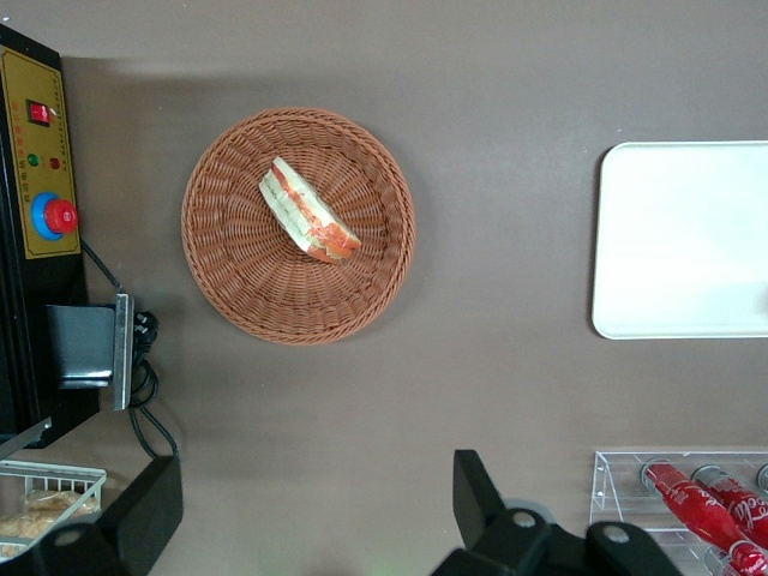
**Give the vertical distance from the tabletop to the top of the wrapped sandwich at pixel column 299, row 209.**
approximately 12.5 cm

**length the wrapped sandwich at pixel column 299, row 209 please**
approximately 14.4 cm

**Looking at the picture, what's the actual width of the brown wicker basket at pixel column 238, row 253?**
approximately 29.0 cm

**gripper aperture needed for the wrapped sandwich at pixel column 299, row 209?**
approximately 5.2 cm

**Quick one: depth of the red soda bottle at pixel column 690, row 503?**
approximately 58.2 cm

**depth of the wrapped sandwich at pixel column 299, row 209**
approximately 52.6 cm

